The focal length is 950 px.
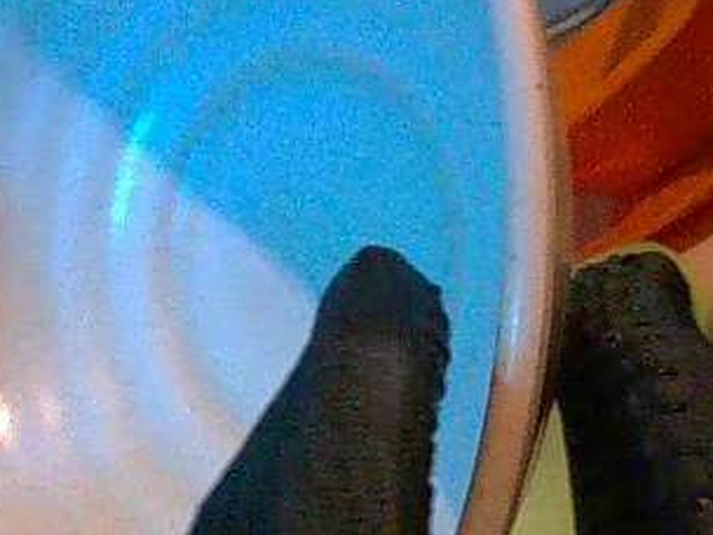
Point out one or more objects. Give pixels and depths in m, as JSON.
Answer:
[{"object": "bowl", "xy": [153, 141], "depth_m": 0.191}]

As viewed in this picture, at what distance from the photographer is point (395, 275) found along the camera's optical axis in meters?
0.090

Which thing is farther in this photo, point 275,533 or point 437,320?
point 437,320

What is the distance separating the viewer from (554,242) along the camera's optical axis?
84mm

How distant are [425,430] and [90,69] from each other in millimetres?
141

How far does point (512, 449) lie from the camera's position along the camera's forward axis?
0.084 m

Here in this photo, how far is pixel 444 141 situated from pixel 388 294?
0.056 m

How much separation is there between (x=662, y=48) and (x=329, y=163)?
9.91 inches

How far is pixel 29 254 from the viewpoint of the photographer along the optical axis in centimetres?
19.9

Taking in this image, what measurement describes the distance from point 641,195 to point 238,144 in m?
0.288

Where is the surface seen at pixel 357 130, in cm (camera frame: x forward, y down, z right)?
(15.4, -2.3, 0.0)

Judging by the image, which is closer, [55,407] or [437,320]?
[437,320]

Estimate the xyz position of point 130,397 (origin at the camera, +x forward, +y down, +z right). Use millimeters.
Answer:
(193, 26, -45)

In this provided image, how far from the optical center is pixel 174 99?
0.610 ft

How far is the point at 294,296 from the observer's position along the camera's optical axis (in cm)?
17.3

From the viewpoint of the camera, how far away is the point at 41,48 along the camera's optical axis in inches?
7.55

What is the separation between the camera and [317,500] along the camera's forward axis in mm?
64

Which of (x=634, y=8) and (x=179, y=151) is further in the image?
(x=634, y=8)
